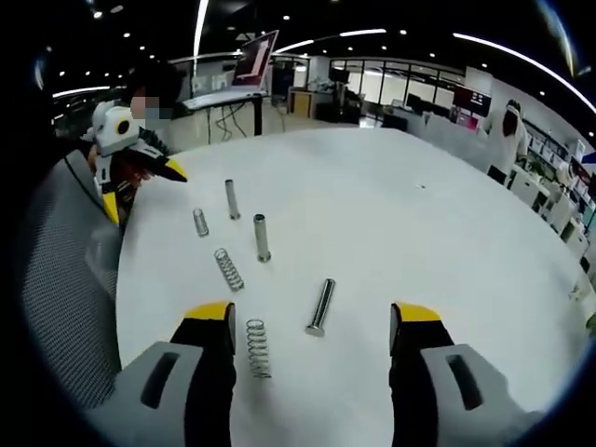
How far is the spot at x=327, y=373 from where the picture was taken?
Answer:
~0.124 metres
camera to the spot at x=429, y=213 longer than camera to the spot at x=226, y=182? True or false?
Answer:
true
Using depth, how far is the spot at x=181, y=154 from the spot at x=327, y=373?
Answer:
~0.644 metres
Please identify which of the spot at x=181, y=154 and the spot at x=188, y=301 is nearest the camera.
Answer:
the spot at x=188, y=301
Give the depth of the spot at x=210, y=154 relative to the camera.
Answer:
~0.490 metres
